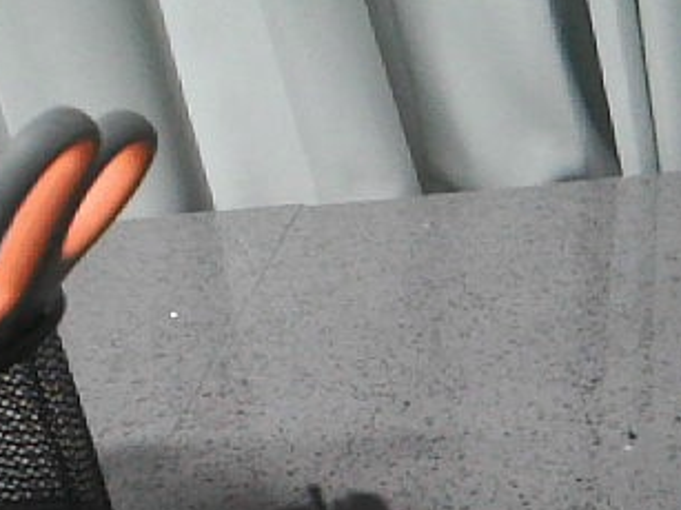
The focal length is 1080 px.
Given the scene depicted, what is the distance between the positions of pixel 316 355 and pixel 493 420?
0.326 ft

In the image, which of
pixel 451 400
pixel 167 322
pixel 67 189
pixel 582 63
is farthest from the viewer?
pixel 582 63

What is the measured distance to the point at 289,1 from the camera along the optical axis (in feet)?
1.989

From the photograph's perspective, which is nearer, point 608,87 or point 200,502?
point 200,502

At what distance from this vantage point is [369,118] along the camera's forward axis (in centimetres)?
63.8

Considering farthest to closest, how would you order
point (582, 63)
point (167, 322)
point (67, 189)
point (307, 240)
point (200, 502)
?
point (582, 63)
point (307, 240)
point (167, 322)
point (200, 502)
point (67, 189)

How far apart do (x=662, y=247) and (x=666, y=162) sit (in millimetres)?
121

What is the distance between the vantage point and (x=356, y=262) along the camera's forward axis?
55.7 cm

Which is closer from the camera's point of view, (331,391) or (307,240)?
(331,391)

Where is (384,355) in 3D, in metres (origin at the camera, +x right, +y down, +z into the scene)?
(0.019, 0.043, 0.466)

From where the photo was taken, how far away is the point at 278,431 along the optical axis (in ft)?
1.396

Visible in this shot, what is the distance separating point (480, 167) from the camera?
2.199 ft

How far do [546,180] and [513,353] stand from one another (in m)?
0.237

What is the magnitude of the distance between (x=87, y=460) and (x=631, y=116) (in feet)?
1.276

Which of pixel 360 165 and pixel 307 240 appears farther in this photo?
pixel 360 165

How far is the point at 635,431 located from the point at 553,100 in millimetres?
299

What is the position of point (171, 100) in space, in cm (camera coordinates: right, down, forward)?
(-10.5, -9.6, 68.1)

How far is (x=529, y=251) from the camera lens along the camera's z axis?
0.536 m

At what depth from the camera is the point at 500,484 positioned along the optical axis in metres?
0.370

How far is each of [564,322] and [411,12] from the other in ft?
0.813

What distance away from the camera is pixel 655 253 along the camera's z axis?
0.511 m

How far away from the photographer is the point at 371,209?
0.619 metres

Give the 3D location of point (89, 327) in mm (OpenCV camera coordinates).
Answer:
(-126, 36, 542)
